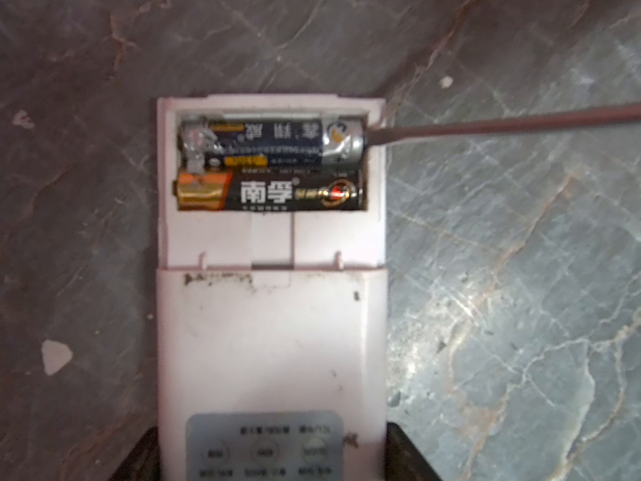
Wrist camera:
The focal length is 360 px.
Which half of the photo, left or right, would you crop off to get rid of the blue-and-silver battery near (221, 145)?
left
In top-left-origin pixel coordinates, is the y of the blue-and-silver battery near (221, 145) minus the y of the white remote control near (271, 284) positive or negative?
negative
